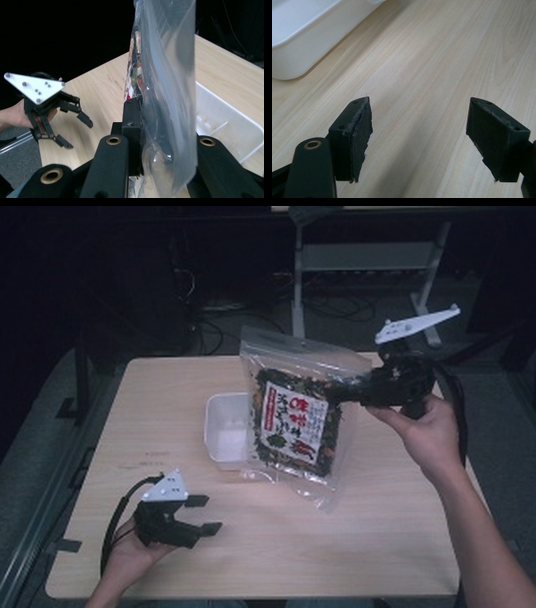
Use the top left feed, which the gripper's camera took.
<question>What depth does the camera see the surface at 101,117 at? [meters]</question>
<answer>Approximately 0.475 meters.</answer>
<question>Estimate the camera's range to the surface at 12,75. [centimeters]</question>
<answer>Approximately 28.8 centimeters.</answer>
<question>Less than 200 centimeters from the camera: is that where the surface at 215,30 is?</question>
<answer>Yep.</answer>
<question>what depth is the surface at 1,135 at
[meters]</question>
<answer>Approximately 1.389 meters.</answer>
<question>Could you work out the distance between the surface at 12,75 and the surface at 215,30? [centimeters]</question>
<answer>Approximately 149.4 centimeters.</answer>
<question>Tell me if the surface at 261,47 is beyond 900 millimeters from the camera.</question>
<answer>Yep.</answer>
